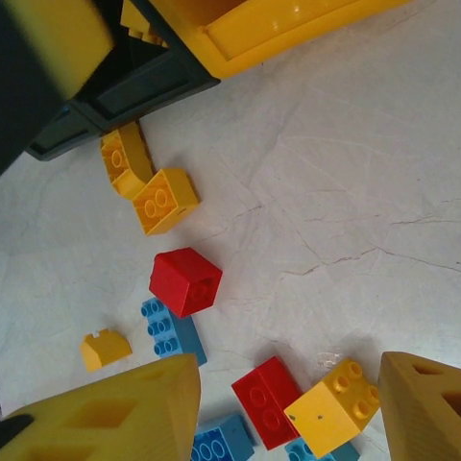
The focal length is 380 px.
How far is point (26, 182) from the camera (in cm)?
45.6
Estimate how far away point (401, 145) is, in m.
0.190
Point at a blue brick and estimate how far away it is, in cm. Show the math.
Position in the image: (176, 336)
Opposite edges: (153, 339), (194, 325)
Span in pixels = √((194 − 153)² + (339 − 325)²) = 43 px
True span ≈ 3.6 cm
Distance from the camera = focal length × true span ÷ span in pixels = 380 × 3.6 ÷ 43 = 31.8 cm
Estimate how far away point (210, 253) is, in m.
0.282
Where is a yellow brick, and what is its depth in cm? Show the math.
Position in the image: (331, 413)
Opposite edges: (303, 437), (368, 381)
Span in pixels = √((368 − 303)² + (437 − 381)²) = 86 px
True span ≈ 4.8 cm
Distance from the camera = focal length × true span ÷ span in pixels = 380 × 4.8 ÷ 86 = 21.2 cm
